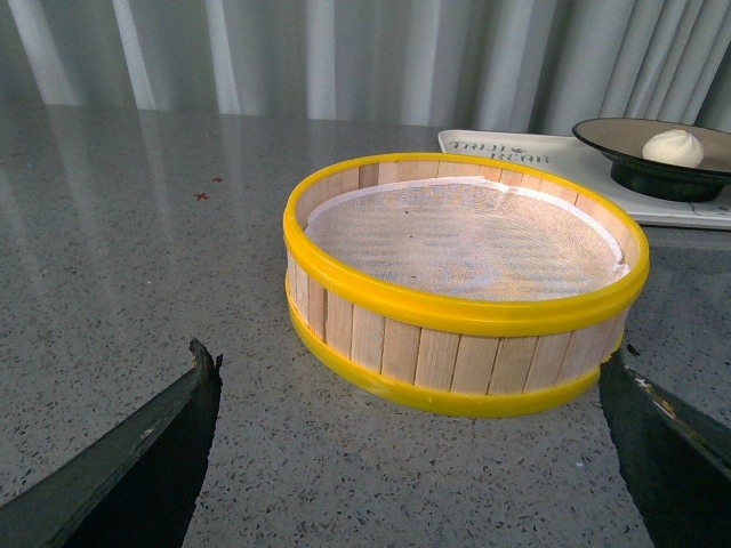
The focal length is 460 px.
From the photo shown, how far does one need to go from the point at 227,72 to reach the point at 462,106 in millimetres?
371

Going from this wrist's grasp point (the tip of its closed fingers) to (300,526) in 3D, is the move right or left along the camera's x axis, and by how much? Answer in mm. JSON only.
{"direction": "left", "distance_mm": 34}

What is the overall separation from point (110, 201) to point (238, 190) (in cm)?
11.8

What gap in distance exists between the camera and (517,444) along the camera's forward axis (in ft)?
0.707

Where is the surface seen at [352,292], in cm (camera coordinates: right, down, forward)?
(-0.6, 0.6, 21.3)

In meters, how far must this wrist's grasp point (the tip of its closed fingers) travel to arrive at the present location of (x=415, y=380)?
0.125

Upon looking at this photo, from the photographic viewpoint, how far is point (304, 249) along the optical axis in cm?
23.7

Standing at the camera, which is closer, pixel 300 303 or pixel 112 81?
pixel 300 303

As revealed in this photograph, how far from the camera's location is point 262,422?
0.219 meters

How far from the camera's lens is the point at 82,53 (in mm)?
706

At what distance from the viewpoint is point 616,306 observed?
8.45 inches

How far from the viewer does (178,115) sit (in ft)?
2.352

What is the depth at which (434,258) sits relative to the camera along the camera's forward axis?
0.307 m

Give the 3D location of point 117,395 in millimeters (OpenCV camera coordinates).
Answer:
(-126, 58, 230)

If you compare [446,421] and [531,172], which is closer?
[446,421]

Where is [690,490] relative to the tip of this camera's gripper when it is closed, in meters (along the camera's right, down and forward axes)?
(0.045, 0.013, -0.027)

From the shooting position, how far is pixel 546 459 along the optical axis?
209 millimetres

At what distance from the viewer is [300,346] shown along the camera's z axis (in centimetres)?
26.7

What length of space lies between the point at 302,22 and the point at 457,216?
0.482 metres

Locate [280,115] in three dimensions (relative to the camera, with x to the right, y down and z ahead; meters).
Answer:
(-0.138, -0.271, 0.746)

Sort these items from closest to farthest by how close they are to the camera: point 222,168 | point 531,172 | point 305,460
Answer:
1. point 305,460
2. point 531,172
3. point 222,168

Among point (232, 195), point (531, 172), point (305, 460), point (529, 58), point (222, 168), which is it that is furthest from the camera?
point (529, 58)

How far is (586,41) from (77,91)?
78.8cm

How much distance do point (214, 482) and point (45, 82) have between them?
790mm

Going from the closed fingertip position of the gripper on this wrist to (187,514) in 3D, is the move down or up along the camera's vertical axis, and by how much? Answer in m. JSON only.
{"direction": "down", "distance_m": 0.023}

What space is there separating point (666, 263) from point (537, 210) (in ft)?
0.414

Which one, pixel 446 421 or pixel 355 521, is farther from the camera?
pixel 446 421
